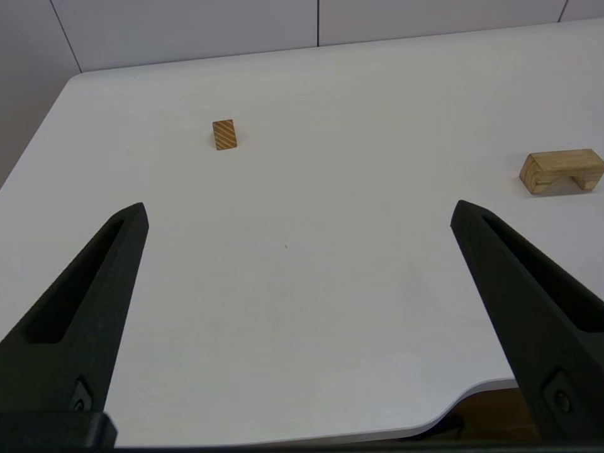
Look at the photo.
Input: Looking at this photo, would you say the surface at (147, 145) is nearer to the camera than the surface at (16, 103)? Reply YES or NO.
Output: YES
Input: What's the straight distance from the surface at (384, 270) over to the surface at (28, 185)? (Unit: mm) Answer in a sentence.
Output: It's about 405 mm.
Input: From this vantage point, how far off is the surface at (28, 185)? (Unit: mm) Tell me briefly.
Output: Approximately 446 mm.
Input: how far the surface at (16, 103) from the surface at (218, 418)
(Unit: mm) Answer in a sentence.
Output: They're about 697 mm apart.
Input: Give me the range from the camera to the surface at (218, 418). (Unit: mm) Answer in a sentence.
Output: It's about 268 mm away.
Input: Work out how far the surface at (384, 270) is from the camera's viewpoint. (Unit: mm) Tell me briefly.
Output: Estimated at 353 mm.
